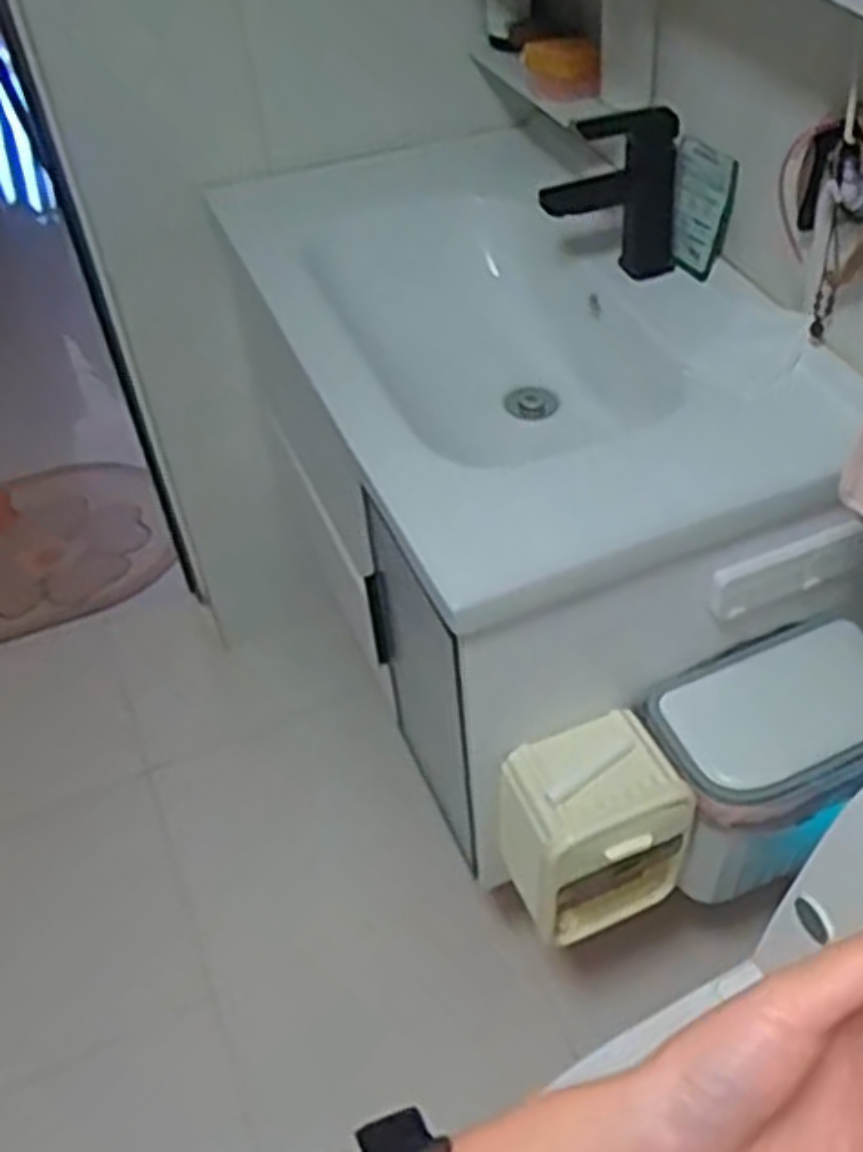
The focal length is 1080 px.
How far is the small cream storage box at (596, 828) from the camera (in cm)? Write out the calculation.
Edges: (507, 871), (689, 785)
Real size ≈ 20.3 cm
Size in the image = √((689 − 507)² + (871 − 785)²) = 201 px
Depth = focal length × real size / size in the image = 1080 × 20.3 / 201 = 109.1 cm
